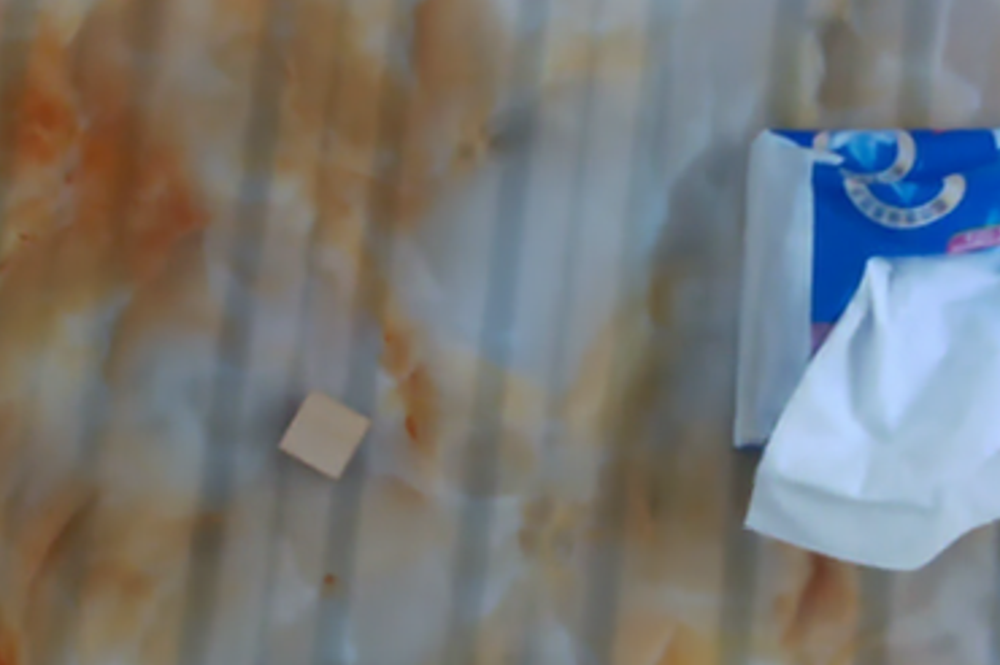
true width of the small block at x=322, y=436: 2.0 cm
